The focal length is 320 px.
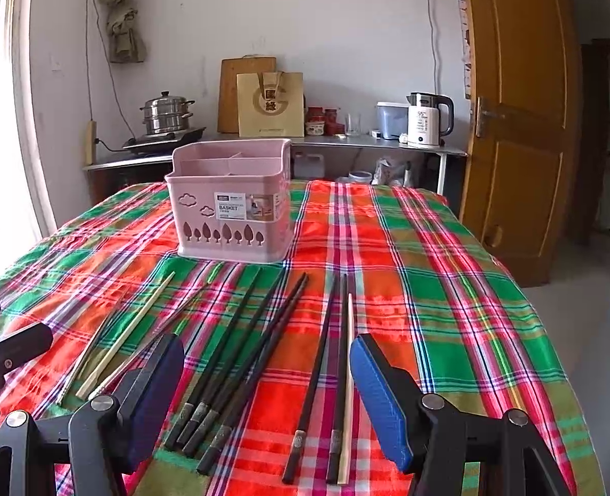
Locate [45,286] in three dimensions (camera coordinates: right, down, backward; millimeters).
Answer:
(-342, 49, -311)

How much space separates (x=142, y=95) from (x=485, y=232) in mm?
2060

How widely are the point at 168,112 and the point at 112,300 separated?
1.355 meters

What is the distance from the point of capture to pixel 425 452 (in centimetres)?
6.0

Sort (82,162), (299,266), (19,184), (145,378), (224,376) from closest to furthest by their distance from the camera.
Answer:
(145,378)
(224,376)
(299,266)
(19,184)
(82,162)

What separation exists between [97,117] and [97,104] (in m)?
0.078

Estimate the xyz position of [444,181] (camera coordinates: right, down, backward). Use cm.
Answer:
(64.6, -30.5, -131.9)

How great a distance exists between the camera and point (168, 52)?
146.4 centimetres

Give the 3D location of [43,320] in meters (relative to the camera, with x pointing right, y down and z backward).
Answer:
(-0.286, 0.078, -0.251)

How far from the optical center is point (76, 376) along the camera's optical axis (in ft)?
0.651

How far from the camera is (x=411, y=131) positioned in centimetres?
123.2

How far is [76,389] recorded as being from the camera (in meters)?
0.187

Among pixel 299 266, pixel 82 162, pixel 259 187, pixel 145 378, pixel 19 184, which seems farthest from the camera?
pixel 82 162

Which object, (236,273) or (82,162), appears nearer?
(236,273)

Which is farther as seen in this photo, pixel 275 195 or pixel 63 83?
pixel 63 83

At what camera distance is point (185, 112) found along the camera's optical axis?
4.631ft

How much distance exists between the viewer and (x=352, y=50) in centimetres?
144.5

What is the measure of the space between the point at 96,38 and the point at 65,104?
1.499 feet

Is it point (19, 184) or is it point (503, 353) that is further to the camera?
point (19, 184)

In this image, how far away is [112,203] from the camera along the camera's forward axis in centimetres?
60.7

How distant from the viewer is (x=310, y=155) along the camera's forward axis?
5.218ft

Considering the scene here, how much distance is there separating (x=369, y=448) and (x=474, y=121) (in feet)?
4.599

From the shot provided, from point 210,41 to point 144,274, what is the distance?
5.453ft
